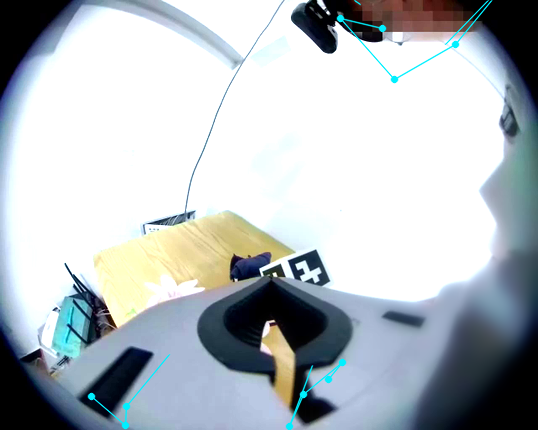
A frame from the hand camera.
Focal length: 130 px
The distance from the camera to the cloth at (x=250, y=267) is 276 mm.
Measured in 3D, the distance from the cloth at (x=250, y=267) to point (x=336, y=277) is 472 mm.
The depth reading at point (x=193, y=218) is 698 mm.
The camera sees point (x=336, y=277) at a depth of 524 mm.
